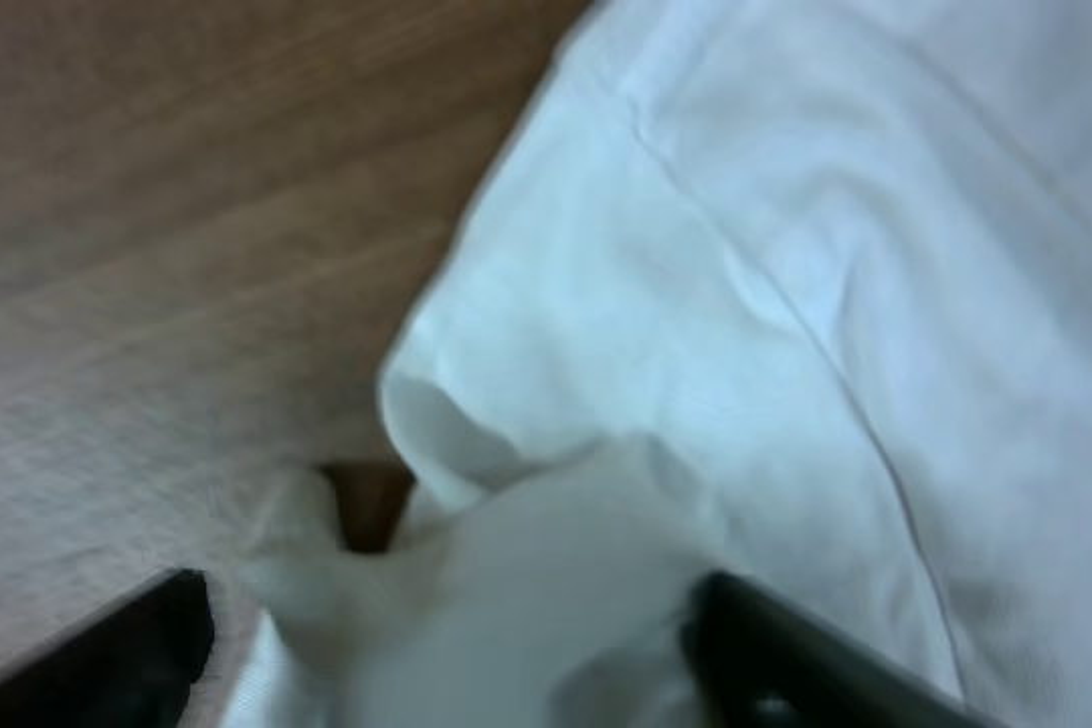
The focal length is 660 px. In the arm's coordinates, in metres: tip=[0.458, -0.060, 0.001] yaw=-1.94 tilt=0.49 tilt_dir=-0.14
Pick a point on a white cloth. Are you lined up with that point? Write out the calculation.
White cloth: at (751, 371)
Going straight down, the gripper lands at: (457, 602)
Offset right in the image ≈ 0.044 m
Offset up in the image ≈ 0.034 m
Image right, in the arm's axes = (cos(yaw), sin(yaw)) = (cos(-1.94), sin(-1.94)) = (-0.361, -0.933)
Image up, in the arm's axes = (-sin(yaw), cos(yaw)) = (0.933, -0.361)
Move = offset right · image right + offset up · image up = 0.044 · (-0.361, -0.933) + 0.034 · (0.933, -0.361) = (0.016, -0.053) m
New position = tip + move = (0.458, -0.060) + (0.016, -0.053) = (0.474, -0.113) m
Length of the move = √(0.016² + (-0.053)²) = 0.055 m
Lined up (within 0.02 m)? 0.055 ≥ 0.02, so no
